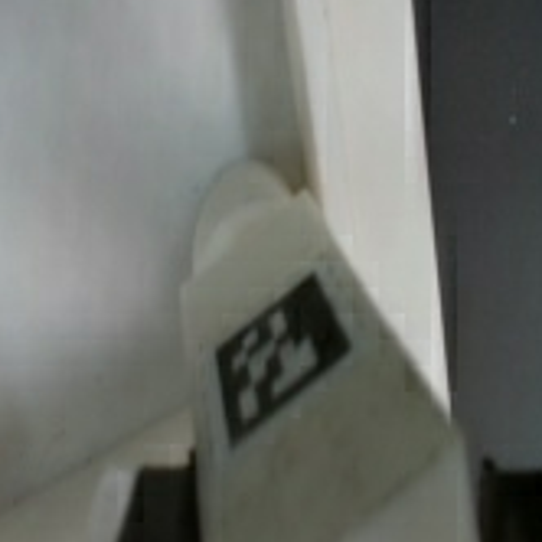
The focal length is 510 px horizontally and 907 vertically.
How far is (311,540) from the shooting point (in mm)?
73

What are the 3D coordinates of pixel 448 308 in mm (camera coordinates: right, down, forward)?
(59, 7, 168)

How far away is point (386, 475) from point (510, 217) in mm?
116

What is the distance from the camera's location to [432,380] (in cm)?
13.8

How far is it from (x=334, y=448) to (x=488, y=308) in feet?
0.364

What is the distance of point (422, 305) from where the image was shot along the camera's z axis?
0.134 metres

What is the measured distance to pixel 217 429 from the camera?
0.305 ft

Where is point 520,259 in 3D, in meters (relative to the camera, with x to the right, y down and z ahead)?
(0.084, -0.002, 0.169)

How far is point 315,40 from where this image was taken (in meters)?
0.118

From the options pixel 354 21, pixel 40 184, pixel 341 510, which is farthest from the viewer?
pixel 40 184

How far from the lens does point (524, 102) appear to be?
6.27 inches

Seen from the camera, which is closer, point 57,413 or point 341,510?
point 341,510

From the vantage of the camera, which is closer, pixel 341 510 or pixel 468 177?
pixel 341 510

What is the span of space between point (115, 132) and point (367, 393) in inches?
3.54

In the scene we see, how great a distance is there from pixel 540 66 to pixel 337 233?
8.1 centimetres

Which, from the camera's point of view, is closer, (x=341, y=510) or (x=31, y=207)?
(x=341, y=510)

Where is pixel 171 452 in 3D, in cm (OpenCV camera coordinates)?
(-2.8, 2.9, 15.0)

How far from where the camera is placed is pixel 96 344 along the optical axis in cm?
15.3

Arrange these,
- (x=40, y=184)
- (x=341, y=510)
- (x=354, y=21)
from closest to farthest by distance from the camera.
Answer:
(x=341, y=510)
(x=354, y=21)
(x=40, y=184)

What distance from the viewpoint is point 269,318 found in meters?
0.105

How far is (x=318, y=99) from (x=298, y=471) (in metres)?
0.058

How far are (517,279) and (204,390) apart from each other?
0.389 ft

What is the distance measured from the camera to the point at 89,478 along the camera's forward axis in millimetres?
155
